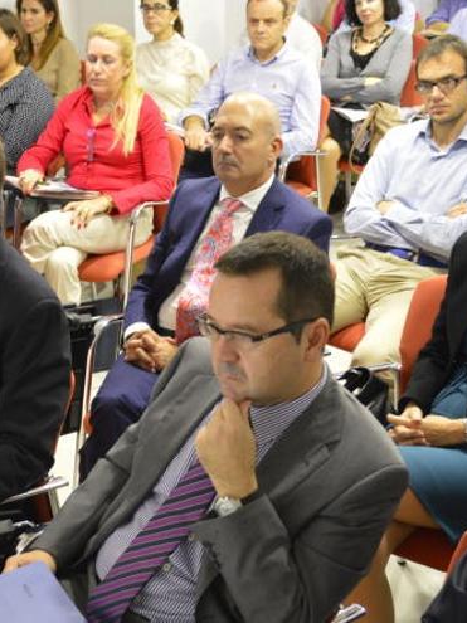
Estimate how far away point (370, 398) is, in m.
2.527
